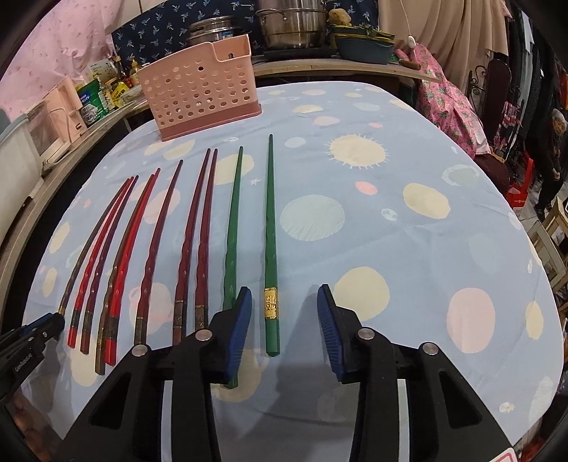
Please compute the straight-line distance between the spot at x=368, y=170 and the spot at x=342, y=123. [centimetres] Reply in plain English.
A string stretched from the spot at x=368, y=170 to the spot at x=342, y=123 would measure 11.0 cm.
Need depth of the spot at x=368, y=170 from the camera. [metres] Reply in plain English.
The camera is separated from the spot at x=368, y=170 by 0.192 m.
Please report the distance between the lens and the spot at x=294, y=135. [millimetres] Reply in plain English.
In camera coordinates, the spot at x=294, y=135 has a depth of 248 mm.
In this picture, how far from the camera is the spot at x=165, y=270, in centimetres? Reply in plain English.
The estimated depth of the spot at x=165, y=270 from the camera is 15.3 cm.
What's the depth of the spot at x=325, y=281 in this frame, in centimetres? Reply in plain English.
The distance from the camera to the spot at x=325, y=281 is 13.3 cm.
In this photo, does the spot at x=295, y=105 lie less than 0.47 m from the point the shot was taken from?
Yes.
